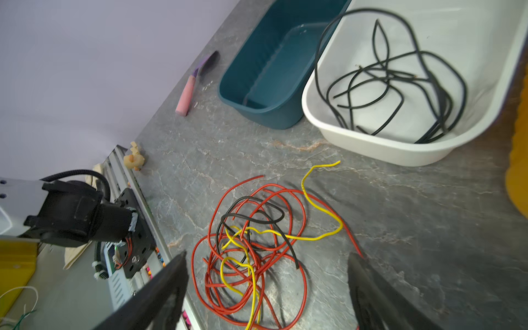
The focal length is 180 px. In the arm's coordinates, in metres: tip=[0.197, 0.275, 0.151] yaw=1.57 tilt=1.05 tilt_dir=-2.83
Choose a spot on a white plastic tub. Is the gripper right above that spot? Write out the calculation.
White plastic tub: pixel (473, 32)
Going straight down, the gripper lands at: (324, 265)
Error right in the image ~ 0.215 m
Error up in the image ~ 0.226 m
Image right, in the arm's axes = (cos(yaw), sin(yaw)) = (cos(1.57), sin(1.57)) = (0.001, 1.000)
Image up, in the arm's axes = (-sin(yaw), cos(yaw)) = (-1.000, 0.001)
Move = error right * image right + error up * image up = 0.215 * (0.001, 1.000) + 0.226 * (-1.000, 0.001) = (-0.226, 0.215) m
Target = tip + move = (0.197, 0.275) + (-0.226, 0.215) = (-0.029, 0.490) m
Distance to move = sqrt((-0.226)**2 + 0.215**2) = 0.312 m
Lined up (within 0.02 m)? 0.312 >= 0.02, so no
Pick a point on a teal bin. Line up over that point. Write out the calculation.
Teal bin: pixel (268, 72)
Going straight down, the gripper lands at: (324, 265)
Error right in the image ~ -0.060 m
Error up in the image ~ 0.323 m
Image right, in the arm's axes = (cos(yaw), sin(yaw)) = (cos(1.57), sin(1.57)) = (0.001, 1.000)
Image up, in the arm's axes = (-sin(yaw), cos(yaw)) = (-1.000, 0.001)
Move = error right * image right + error up * image up = -0.060 * (0.001, 1.000) + 0.323 * (-1.000, 0.001) = (-0.323, -0.060) m
Target = tip + move = (0.197, 0.275) + (-0.323, -0.060) = (-0.126, 0.215) m
Distance to move = sqrt((-0.323)**2 + (-0.060)**2) = 0.329 m
Lined up before the move (within 0.02 m)? 0.329 >= 0.02, so no
